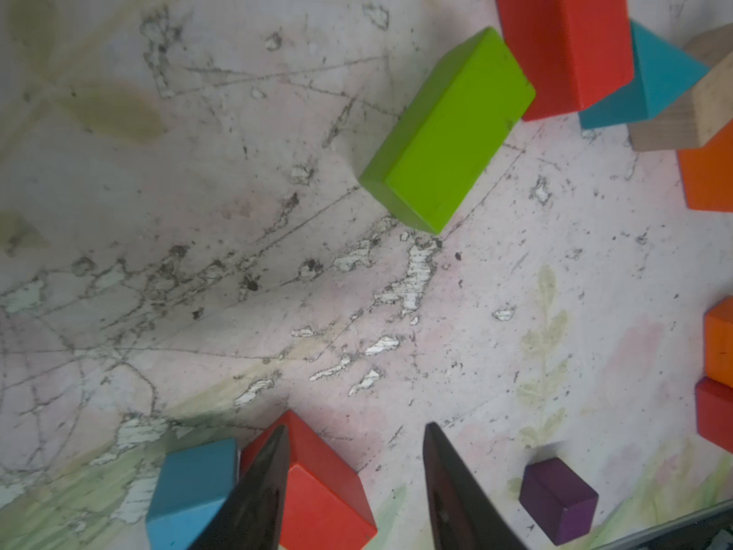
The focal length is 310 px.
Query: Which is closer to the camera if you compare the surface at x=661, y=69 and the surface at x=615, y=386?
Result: surface at x=661, y=69
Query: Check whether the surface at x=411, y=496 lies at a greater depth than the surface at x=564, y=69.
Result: Yes
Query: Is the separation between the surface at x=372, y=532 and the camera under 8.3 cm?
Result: No
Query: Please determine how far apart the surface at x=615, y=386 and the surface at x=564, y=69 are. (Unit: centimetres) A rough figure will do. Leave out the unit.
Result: 21
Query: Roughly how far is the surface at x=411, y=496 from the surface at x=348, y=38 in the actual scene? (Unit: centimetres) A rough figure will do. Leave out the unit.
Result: 22
